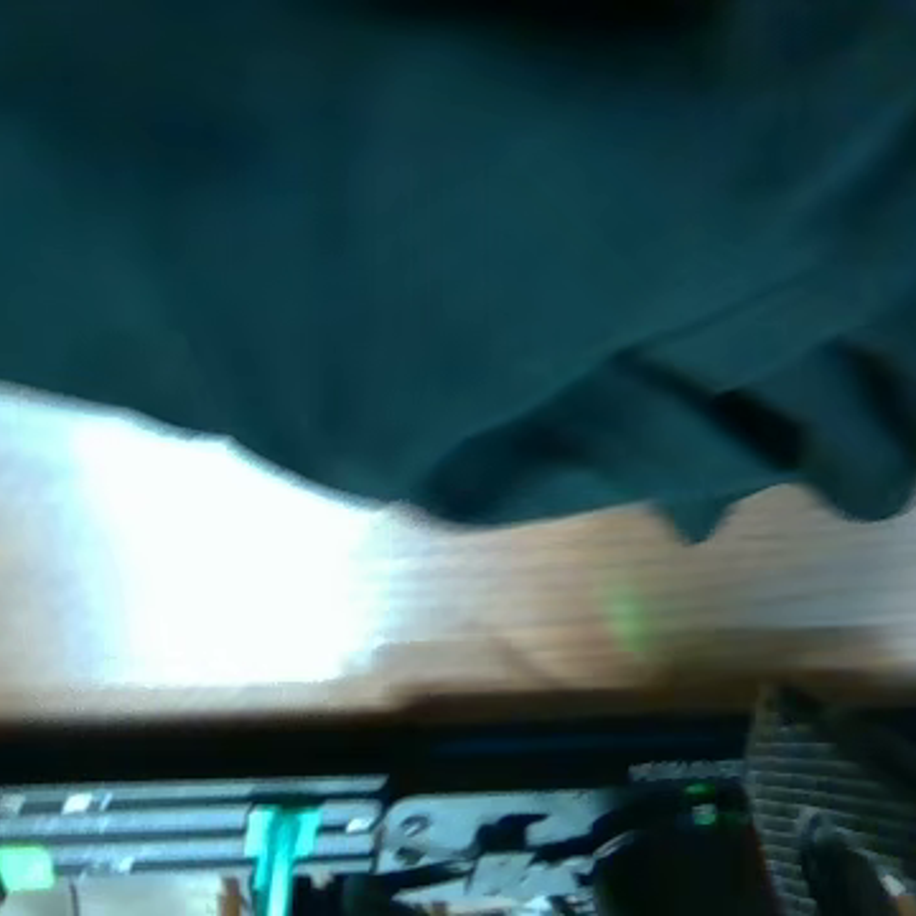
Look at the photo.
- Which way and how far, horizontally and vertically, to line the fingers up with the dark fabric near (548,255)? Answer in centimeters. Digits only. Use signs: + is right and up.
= [3.9, 4.0]
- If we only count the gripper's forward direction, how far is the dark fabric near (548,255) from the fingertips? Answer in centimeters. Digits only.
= 8.7
